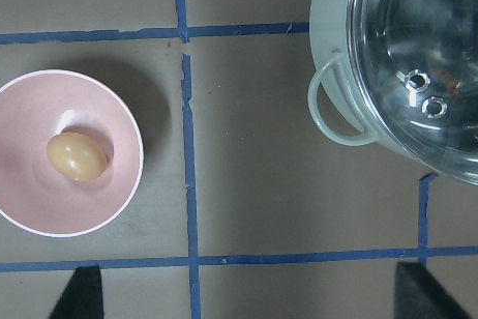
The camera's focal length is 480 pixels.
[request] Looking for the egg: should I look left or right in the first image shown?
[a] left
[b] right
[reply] [a] left
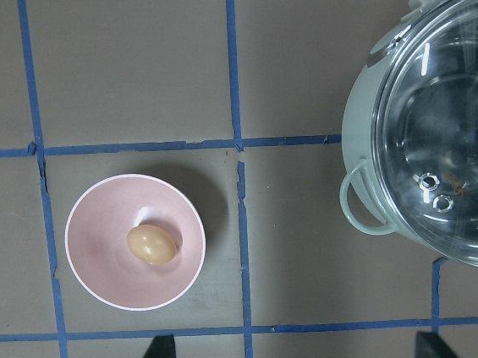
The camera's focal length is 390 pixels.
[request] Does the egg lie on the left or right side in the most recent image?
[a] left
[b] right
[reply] [a] left
